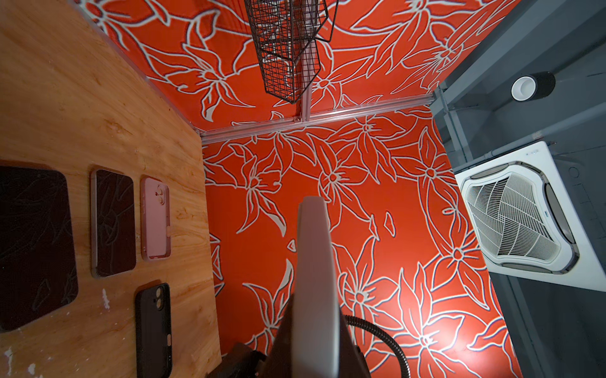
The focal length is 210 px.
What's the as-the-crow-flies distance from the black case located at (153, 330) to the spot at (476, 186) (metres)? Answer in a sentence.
The black case located at (153, 330) and the spot at (476, 186) sit about 2.523 m from each other.

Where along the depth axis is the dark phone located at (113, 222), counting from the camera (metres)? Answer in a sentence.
The dark phone located at (113, 222) lies at roughly 0.322 m from the camera.

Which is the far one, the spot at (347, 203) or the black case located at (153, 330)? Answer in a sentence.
As for the spot at (347, 203) and the black case located at (153, 330), the farther away is the spot at (347, 203).

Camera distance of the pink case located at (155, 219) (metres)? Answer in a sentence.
The distance between the lens and the pink case located at (155, 219) is 0.425 m.

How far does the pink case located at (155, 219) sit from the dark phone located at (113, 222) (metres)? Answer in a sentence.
The straight-line distance between the dark phone located at (113, 222) and the pink case located at (155, 219) is 0.104 m.

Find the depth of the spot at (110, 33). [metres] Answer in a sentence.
Relative to the camera, the spot at (110, 33) sits at a depth of 0.413 m.

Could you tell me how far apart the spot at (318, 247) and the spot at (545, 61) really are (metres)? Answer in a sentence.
The 3D distance between the spot at (318, 247) and the spot at (545, 61) comes to 3.249 m.

